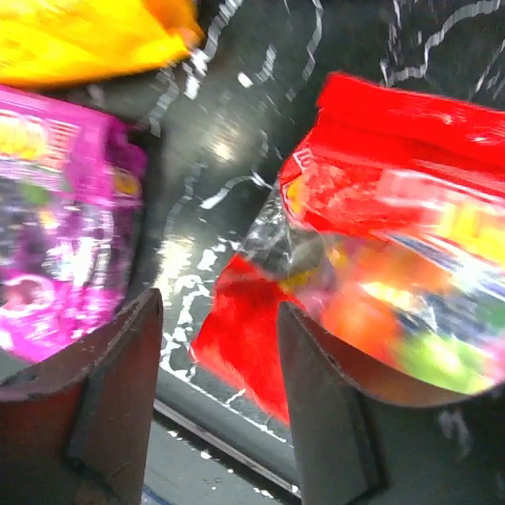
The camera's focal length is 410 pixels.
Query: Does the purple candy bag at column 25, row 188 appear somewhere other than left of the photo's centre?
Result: no
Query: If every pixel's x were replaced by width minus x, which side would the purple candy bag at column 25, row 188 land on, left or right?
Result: right
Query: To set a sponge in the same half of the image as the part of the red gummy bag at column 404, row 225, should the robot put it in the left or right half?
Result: right
